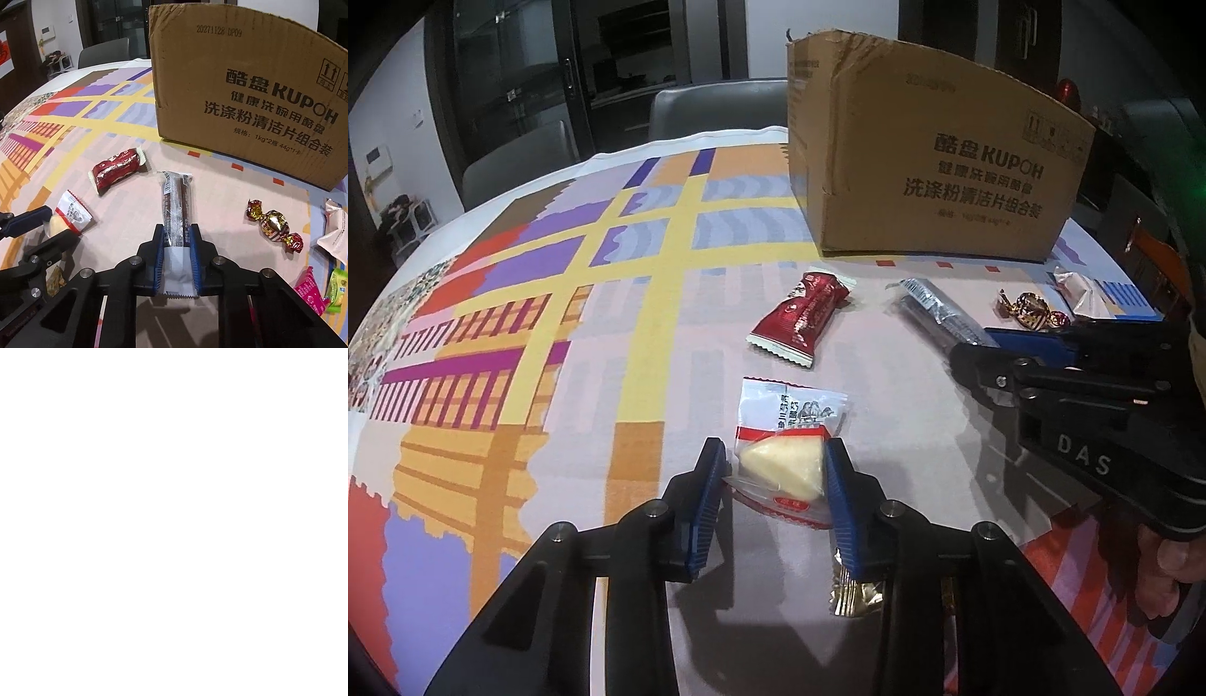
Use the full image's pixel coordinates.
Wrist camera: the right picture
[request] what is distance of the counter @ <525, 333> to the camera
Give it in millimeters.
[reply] 185 mm
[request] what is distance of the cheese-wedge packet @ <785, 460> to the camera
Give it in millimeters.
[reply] 116 mm
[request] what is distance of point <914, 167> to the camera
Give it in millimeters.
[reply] 162 mm
